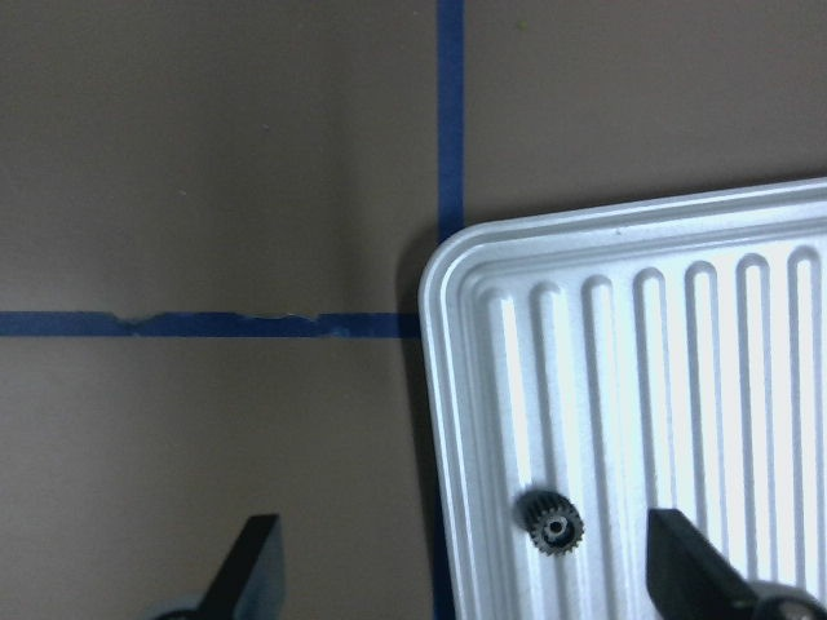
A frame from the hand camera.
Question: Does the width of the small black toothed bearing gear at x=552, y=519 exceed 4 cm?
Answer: no

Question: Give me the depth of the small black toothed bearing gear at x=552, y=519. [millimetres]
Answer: 240

